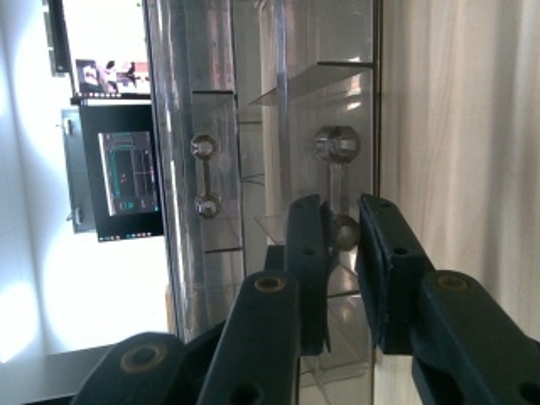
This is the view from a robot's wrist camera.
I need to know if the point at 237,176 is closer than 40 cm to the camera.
Yes.
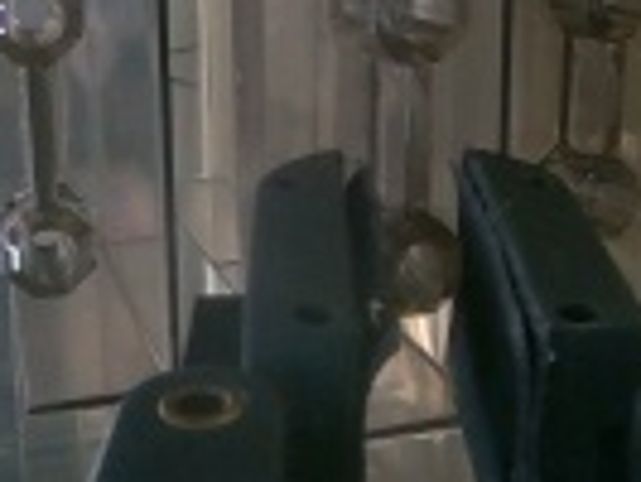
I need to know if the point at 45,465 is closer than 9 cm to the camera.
No.
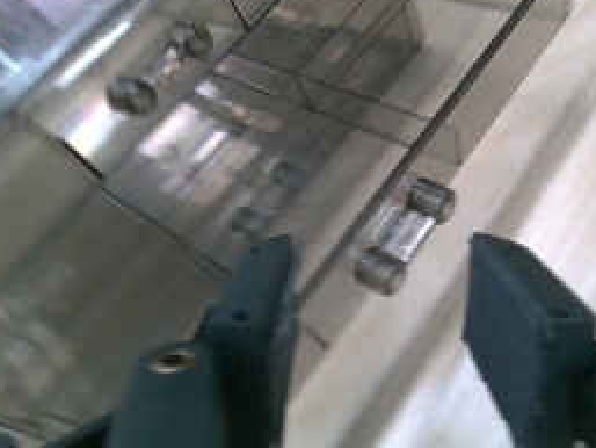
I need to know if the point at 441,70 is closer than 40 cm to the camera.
Yes.
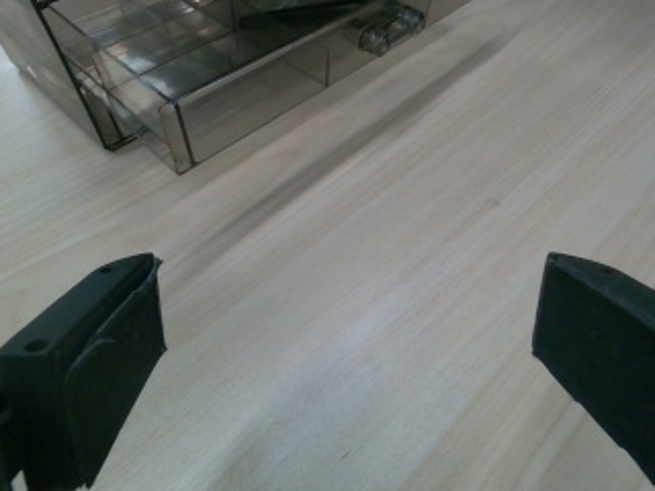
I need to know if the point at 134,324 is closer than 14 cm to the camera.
Yes.
